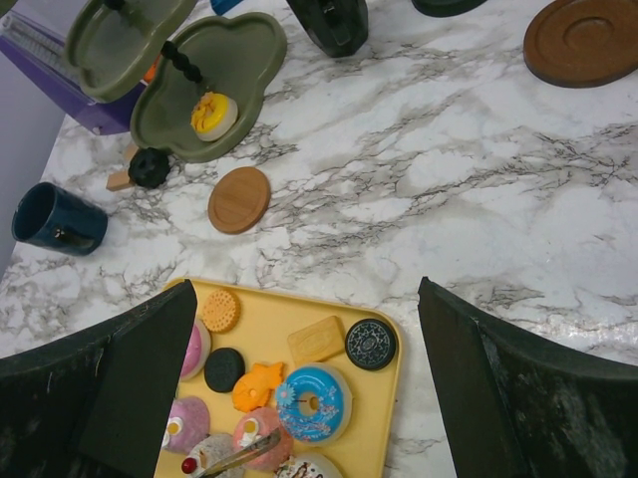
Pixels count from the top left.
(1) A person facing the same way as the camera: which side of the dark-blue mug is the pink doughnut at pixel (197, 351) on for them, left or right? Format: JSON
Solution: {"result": "right"}
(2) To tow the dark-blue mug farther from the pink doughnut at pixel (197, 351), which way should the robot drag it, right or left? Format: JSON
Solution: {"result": "left"}
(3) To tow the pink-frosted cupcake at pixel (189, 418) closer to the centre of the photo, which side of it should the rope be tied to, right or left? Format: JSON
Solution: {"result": "right"}
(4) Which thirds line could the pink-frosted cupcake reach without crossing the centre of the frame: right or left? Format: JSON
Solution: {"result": "left"}
